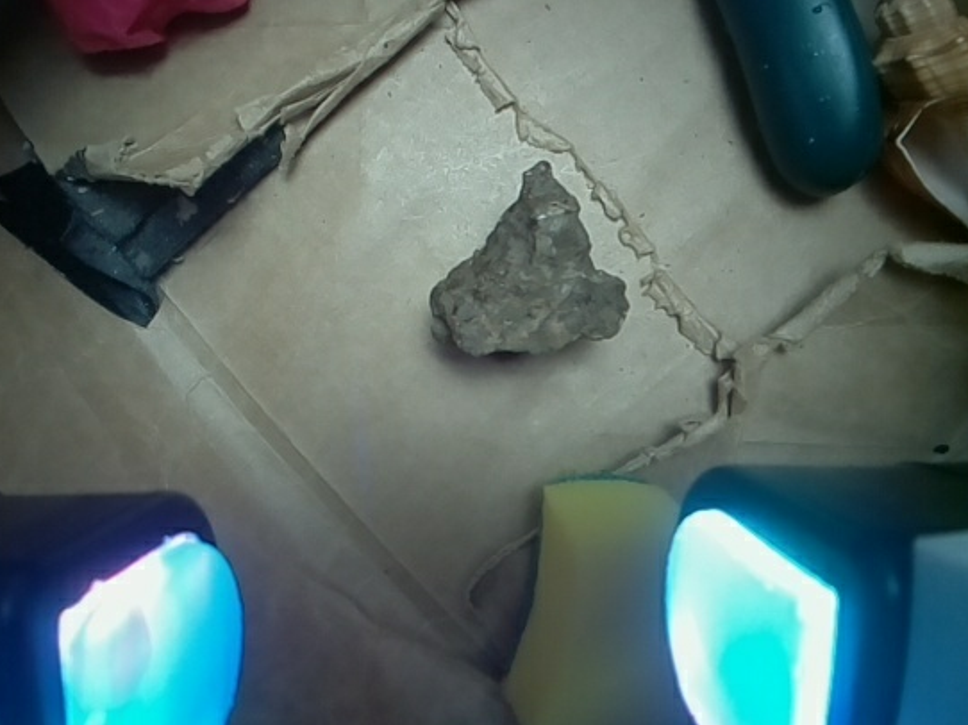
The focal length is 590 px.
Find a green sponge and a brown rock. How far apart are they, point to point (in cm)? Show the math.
Green sponge: at (597, 615), depth ≈ 9.8 cm
Brown rock: at (529, 272), depth ≈ 10.5 cm
Offset across the image ≈ 6.0 cm
Depth offset = 10.5 - 9.8 = 0.7 cm
Straight-line distance = sqrt(offset across the image^2 + depth offset^2) = sqrt(6.0^2 + 0.7^2) = 6.0 cm
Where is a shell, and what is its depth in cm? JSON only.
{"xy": [942, 81], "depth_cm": 10.5}
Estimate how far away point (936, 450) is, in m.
0.126
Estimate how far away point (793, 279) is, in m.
0.130
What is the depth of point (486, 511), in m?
0.134
